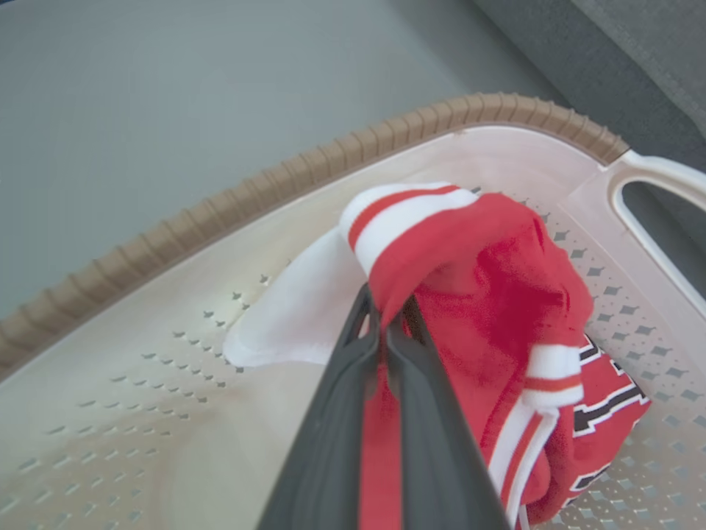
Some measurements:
Question: How far away from the viewer does the spot at pixel column 148, row 212 sit in cm?
Answer: Around 26.4 centimeters.

Question: Need the farther of the spot at pixel column 140, row 416 and the spot at pixel column 346, row 102 from the camera.
Answer: It would be the spot at pixel column 346, row 102.

Question: What distance separates the spot at pixel column 140, row 388 from the camera in cm?
Answer: Its depth is about 16.0 centimeters.

Question: For the spot at pixel column 34, row 273 and the spot at pixel column 70, row 363, how much farther from the camera is the first in cm?
Answer: By about 11.8 centimeters.

